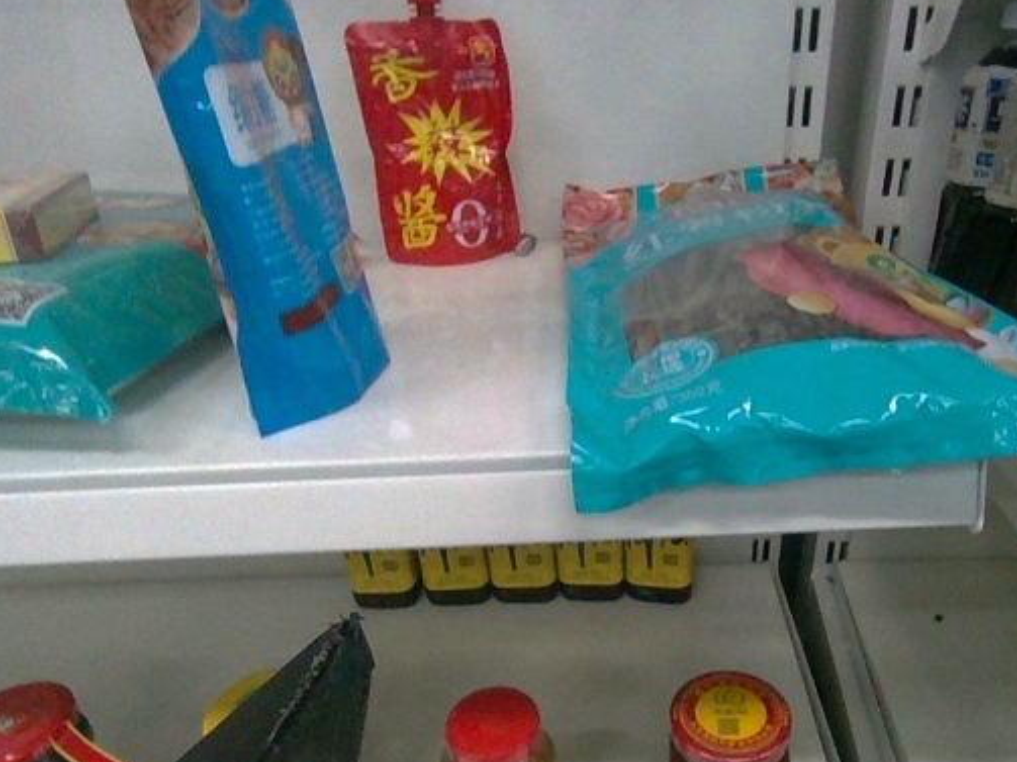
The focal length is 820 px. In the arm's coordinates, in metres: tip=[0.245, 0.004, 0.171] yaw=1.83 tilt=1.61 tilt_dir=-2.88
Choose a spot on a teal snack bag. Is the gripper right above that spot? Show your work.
Teal snack bag: at (217, 33)
Going straight down, the gripper lands: below the picture
Offset right in the picture ≈ -0.153 m
Offset up in the picture ≈ 0.256 m
Picture right, in the arm's axes = (cos(yaw), sin(yaw)) = (cos(1.83), sin(1.83)) = (-0.256, 0.967)
Picture up, in the arm's axes = (-sin(yaw), cos(yaw)) = (-0.967, -0.256)
Move = offset right * picture right + offset up * picture up = -0.153 * (-0.256, 0.967) + 0.256 * (-0.967, -0.256) = (-0.208, -0.213) m
New position = tip + move = (0.245, 0.004) + (-0.208, -0.213) = (0.037, -0.209) m
Distance to move = sqrt((-0.208)^2 + (-0.213)^2) = 0.298 m
Lined up (within 0.02 m)? 0.298 >= 0.02, so no
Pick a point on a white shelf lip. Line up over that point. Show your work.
White shelf lip: at (451, 453)
Going straight down, the gripper lands: below the picture
Offset right in the picture ≈ -0.077 m
Offset up in the picture ≈ 0.213 m
Picture right, in the arm's axes = (cos(yaw), sin(yaw)) = (cos(1.83), sin(1.83)) = (-0.256, 0.967)
Picture up, in the arm's axes = (-sin(yaw), cos(yaw)) = (-0.967, -0.256)
Move = offset right * picture right + offset up * picture up = -0.077 * (-0.256, 0.967) + 0.213 * (-0.967, -0.256) = (-0.186, -0.129) m
New position = tip + move = (0.245, 0.004) + (-0.186, -0.129) = (0.059, -0.125) m
Distance to move = sqrt((-0.186)^2 + (-0.129)^2) = 0.226 m
Lined up before the move (within 0.02 m)? 0.226 >= 0.02, so no
